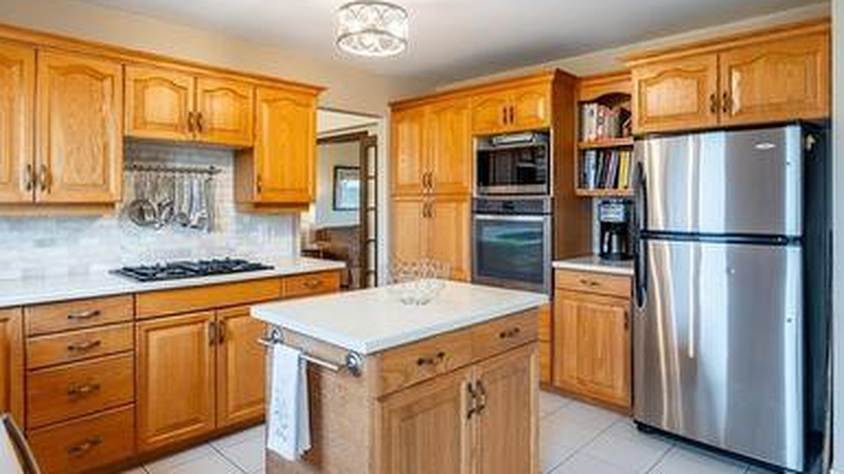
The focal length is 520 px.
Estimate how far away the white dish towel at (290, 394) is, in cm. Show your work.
Opposite edges: (288, 345), (288, 459)
Actual span ≈ 37.5 cm
Span in pixels = 459 - 345 = 114 px
Distance from the camera = focal length * actual span / span in pixels = 520 * 37.5 / 114 = 171.1 cm
